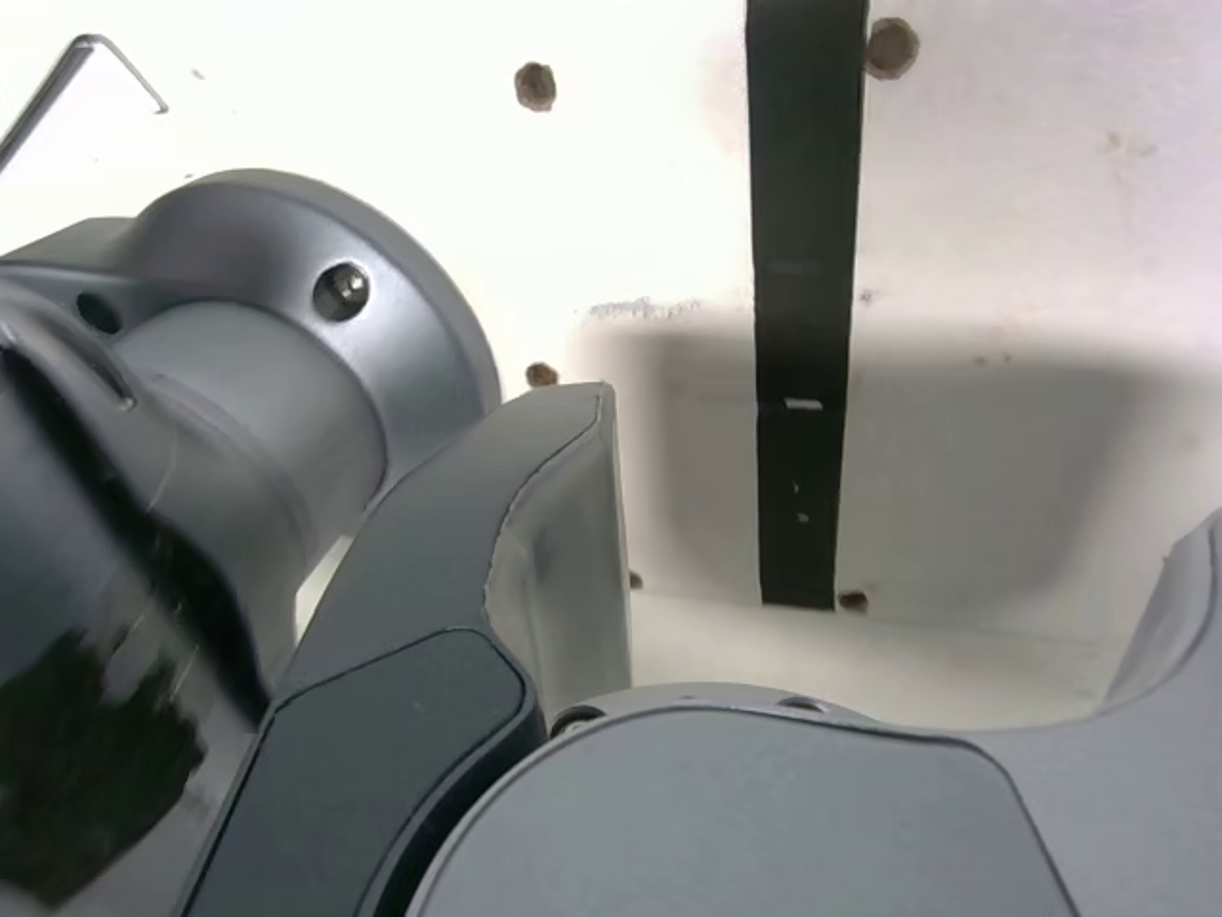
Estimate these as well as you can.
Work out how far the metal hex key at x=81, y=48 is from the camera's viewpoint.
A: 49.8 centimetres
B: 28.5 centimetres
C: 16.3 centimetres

C

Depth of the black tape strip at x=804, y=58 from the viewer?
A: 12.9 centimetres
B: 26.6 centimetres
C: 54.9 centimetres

A

